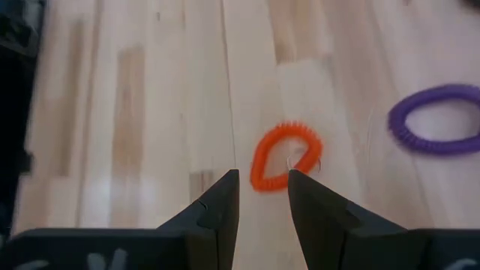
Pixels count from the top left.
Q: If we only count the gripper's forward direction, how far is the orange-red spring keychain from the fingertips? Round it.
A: ~8 cm.
